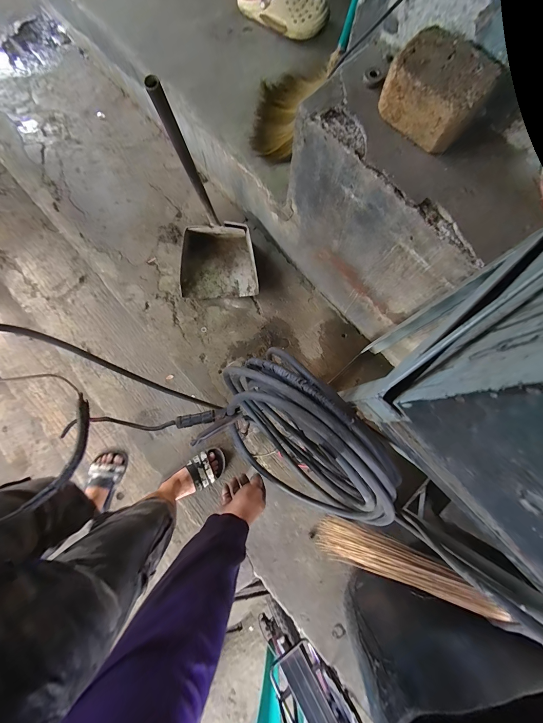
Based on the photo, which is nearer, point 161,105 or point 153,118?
point 161,105

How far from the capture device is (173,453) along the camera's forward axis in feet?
3.625

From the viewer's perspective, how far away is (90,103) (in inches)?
44.00

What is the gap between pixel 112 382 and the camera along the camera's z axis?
1161mm

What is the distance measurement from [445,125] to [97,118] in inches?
50.20

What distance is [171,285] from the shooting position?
99.7 cm

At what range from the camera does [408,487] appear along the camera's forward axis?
939 mm

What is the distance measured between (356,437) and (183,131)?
110.3cm

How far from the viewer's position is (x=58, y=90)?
1141mm

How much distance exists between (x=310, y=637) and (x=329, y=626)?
0.193 feet

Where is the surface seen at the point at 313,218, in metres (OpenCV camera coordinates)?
(0.107, -0.366, 0.743)

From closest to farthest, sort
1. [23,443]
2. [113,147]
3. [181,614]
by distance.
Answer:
[181,614] < [113,147] < [23,443]

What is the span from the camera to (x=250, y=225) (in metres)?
1.051

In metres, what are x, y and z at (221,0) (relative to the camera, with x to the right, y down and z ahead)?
(-0.184, -1.331, 1.069)

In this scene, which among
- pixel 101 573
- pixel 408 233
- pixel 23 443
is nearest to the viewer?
pixel 101 573

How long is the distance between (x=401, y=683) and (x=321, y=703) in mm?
497

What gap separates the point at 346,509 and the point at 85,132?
1.537m

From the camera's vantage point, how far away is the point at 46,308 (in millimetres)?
1199

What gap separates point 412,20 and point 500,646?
3.524 feet

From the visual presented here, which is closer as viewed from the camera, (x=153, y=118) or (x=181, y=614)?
(x=181, y=614)

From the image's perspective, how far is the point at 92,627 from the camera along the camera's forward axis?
1.298 feet

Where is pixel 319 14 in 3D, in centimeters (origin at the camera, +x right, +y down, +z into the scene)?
(14.2, -102.9, 86.0)

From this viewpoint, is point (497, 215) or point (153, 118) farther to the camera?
point (153, 118)
